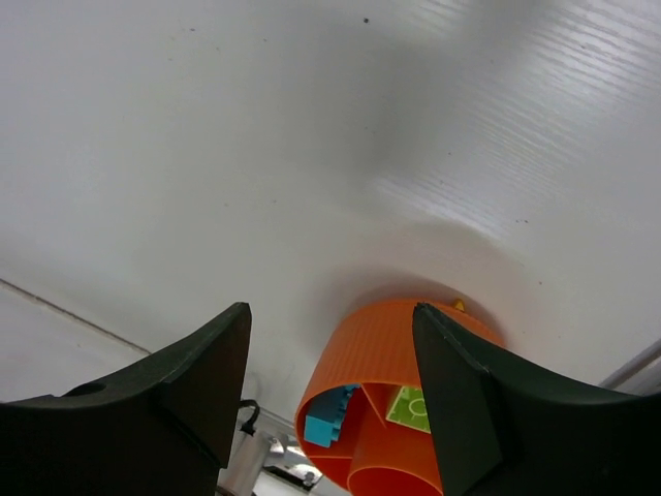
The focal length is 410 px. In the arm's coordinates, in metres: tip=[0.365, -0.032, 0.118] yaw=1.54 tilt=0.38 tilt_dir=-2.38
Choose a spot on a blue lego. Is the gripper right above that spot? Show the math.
Blue lego: at (326, 412)
Going straight down, the gripper lands at: (390, 172)
Gap right in the image ≈ -0.019 m
Gap up in the image ≈ -0.143 m
Image right, in the arm's axes = (cos(yaw), sin(yaw)) = (cos(1.54), sin(1.54)) = (0.031, 1.000)
Image up, in the arm's axes = (-sin(yaw), cos(yaw)) = (-1.000, 0.031)
Move = gap right · image right + gap up · image up = -0.019 · (0.031, 1.000) + (-0.143) · (-1.000, 0.031) = (0.142, -0.023) m
Target = tip + move = (0.365, -0.032) + (0.142, -0.023) = (0.507, -0.055) m
Length of the move = √(0.142² + (-0.023)²) = 0.144 m
Lined up (within 0.02 m)? 0.144 ≥ 0.02, so no
